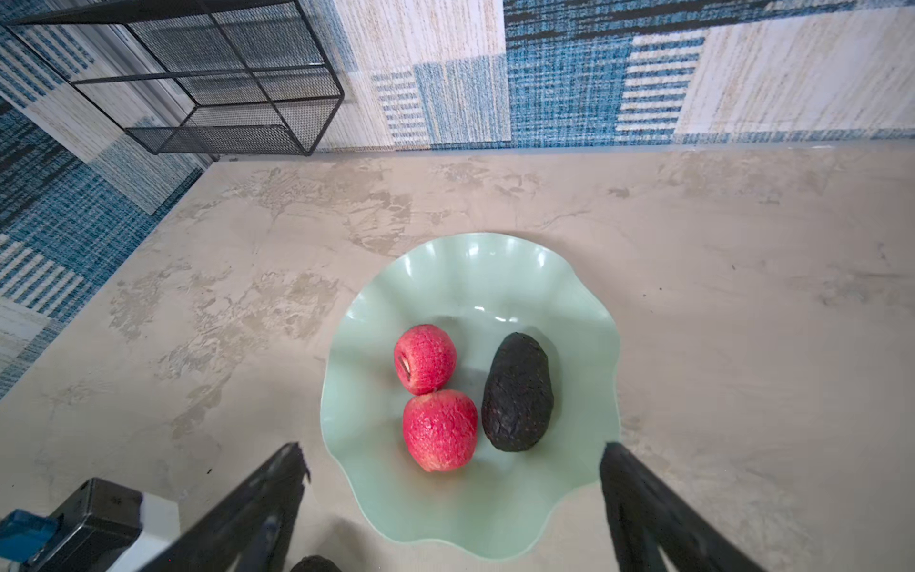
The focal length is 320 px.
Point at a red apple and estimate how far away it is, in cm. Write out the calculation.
Pixel: (440, 415)
Endpoints: (403, 430), (476, 430)
Size in the image = 476 − 403 = 73 px
Physical size ≈ 5.5 cm
Depth = focal length × physical size / size in the image = 320 × 5.5 / 73 = 24.1 cm
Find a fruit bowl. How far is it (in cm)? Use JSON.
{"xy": [484, 284], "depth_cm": 31.2}
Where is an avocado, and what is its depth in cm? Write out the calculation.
Pixel: (516, 408)
Endpoints: (505, 450), (533, 338)
Size in the image = √((533 − 505)² + (450 − 338)²) = 115 px
Physical size ≈ 8.3 cm
Depth = focal length × physical size / size in the image = 320 × 8.3 / 115 = 23.1 cm
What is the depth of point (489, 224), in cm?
39.4
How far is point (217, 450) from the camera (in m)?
0.315
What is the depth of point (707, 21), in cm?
32.7
